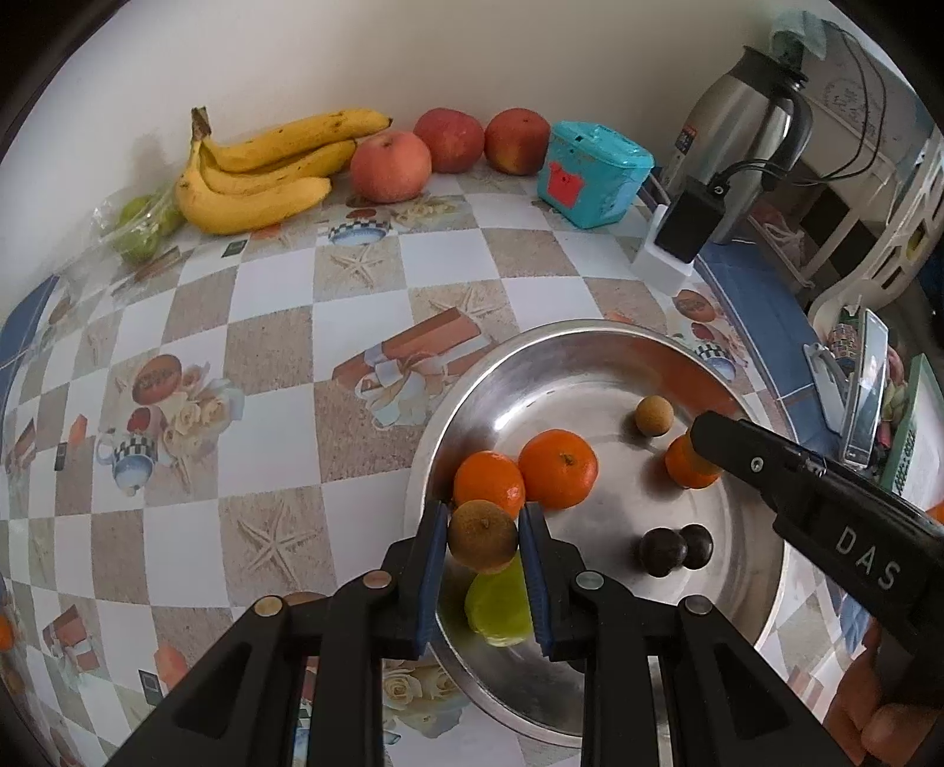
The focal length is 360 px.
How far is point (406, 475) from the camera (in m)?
0.185
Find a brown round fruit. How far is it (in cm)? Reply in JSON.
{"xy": [483, 534], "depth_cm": 11.1}
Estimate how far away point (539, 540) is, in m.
0.094
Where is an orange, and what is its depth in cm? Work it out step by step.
Pixel: (559, 464)
Edge pixels: (548, 430), (570, 506)
Span in pixels = √((570 − 548)² + (506 − 430)²) = 79 px
Actual span ≈ 3.8 cm
Distance from the camera = focal length × actual span / span in pixels = 360 × 3.8 / 79 = 17.3 cm
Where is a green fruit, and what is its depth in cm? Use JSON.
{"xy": [496, 600], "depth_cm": 13.5}
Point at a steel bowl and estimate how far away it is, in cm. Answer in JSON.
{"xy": [582, 376], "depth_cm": 21.4}
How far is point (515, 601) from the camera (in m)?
0.135
